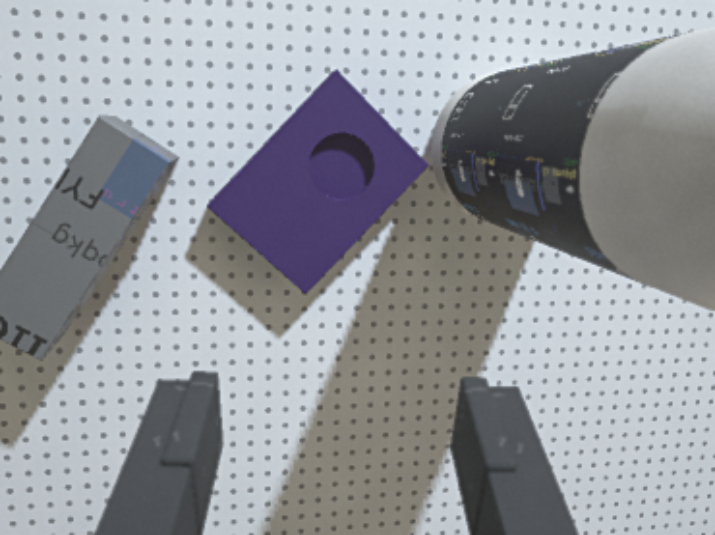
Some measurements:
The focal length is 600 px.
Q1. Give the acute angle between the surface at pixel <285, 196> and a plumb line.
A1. approx. 90 deg

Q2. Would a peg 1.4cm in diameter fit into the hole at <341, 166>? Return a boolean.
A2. true

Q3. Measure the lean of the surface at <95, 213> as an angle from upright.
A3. approx. 90 deg

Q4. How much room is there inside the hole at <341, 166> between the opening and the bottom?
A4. approx. 0.5cm

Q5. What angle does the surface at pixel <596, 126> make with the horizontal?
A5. approx. 90 deg

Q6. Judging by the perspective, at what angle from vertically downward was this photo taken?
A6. approx. 17 deg

